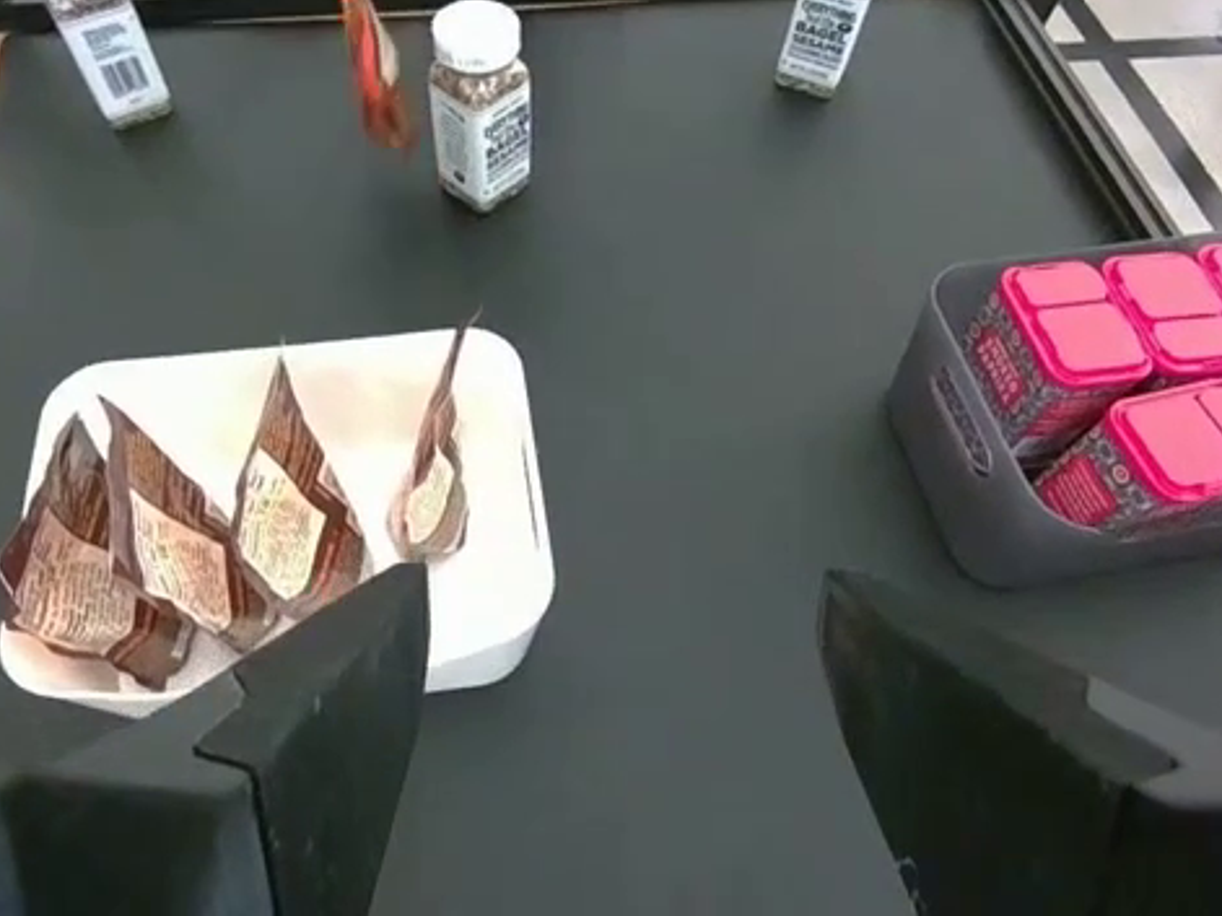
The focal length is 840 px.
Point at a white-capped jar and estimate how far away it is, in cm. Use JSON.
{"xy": [478, 73], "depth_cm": 42.9}
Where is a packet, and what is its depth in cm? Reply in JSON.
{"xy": [81, 608], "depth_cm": 28.8}
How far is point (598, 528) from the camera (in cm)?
40.7
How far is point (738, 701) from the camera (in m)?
0.367
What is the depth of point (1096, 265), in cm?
39.1
